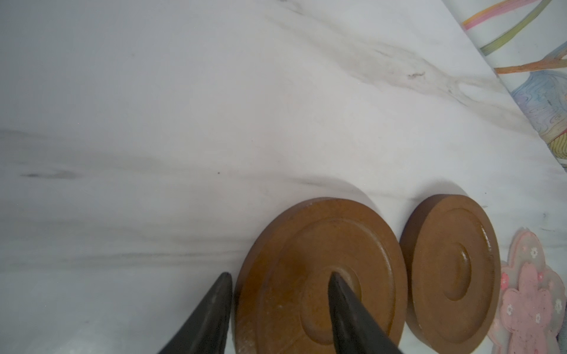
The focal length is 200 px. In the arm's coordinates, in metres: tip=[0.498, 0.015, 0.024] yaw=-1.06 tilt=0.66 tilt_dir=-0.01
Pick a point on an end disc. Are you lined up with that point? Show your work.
End disc: pixel (306, 245)
Spot straight below the gripper: (275, 283)
Error right in the picture ≈ 0.018 m
Error up in the picture ≈ 0.015 m
Picture right, in the arm's axes = (cos(yaw), sin(yaw)) = (cos(-1.06), sin(-1.06)) = (0.489, -0.872)
Picture up, in the arm's axes = (-sin(yaw), cos(yaw)) = (0.872, 0.489)
Move = error right × picture right + error up × picture up = 0.018 × (0.489, -0.872) + 0.015 × (0.872, 0.489) = (0.022, -0.008) m
Target = tip + move = (0.498, 0.015) + (0.022, -0.008) = (0.520, 0.007) m
Distance to move = √(0.022² + (-0.008)²) = 0.023 m
Lined up (within 0.02 m)? 0.023 ≥ 0.02, so no
